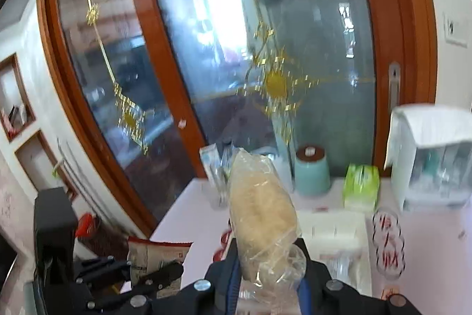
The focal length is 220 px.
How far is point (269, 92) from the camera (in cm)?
58.2
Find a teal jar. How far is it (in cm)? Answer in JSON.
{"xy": [312, 175], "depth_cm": 60.3}
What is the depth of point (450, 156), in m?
0.37
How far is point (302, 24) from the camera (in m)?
0.43
